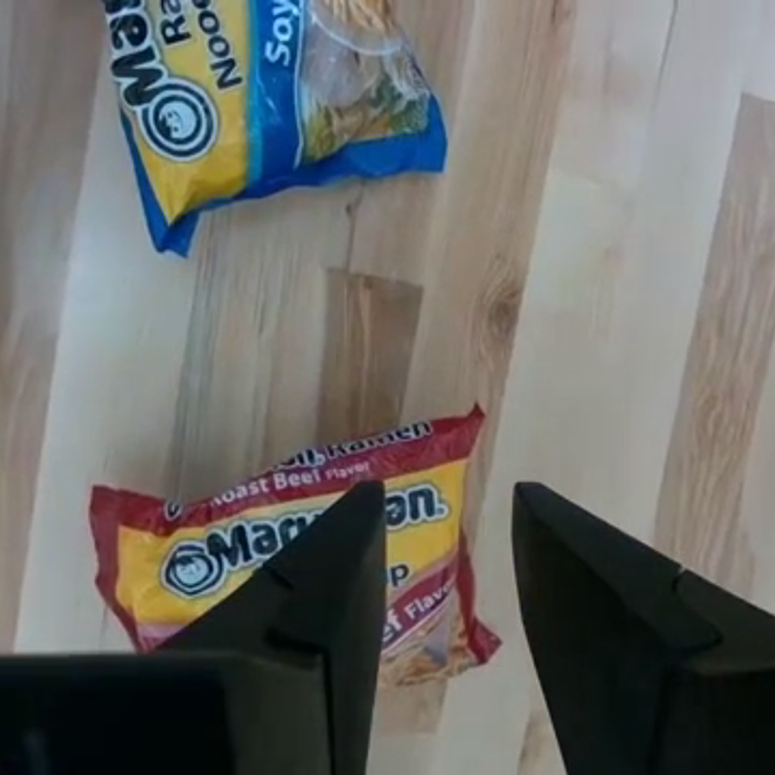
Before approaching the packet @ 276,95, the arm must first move two inches to the left and three inches up.
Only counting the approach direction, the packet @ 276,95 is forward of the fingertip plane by six inches.
